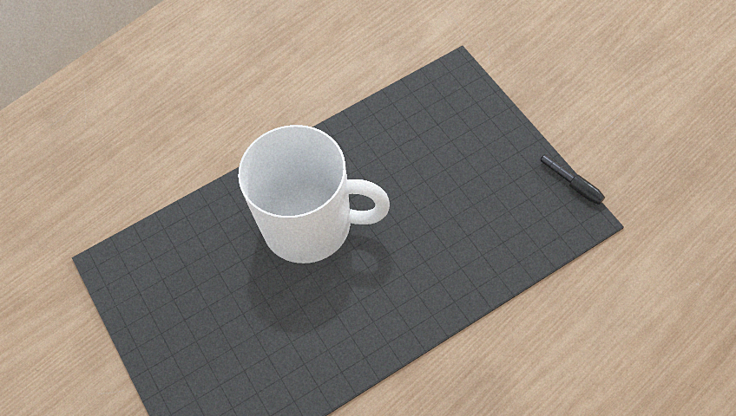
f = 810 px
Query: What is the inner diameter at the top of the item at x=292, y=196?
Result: 6.9 centimeters.
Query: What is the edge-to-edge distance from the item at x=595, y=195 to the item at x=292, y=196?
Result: 13.0 centimeters.
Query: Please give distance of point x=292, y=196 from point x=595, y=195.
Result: 22.6 centimeters.
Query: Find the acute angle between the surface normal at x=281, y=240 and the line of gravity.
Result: 88°.
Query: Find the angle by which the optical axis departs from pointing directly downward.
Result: 28°.
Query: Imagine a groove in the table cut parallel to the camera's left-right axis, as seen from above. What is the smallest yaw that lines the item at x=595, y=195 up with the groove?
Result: 45°.
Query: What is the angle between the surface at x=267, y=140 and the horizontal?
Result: 89°.
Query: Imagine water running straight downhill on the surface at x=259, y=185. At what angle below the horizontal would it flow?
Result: 88°.
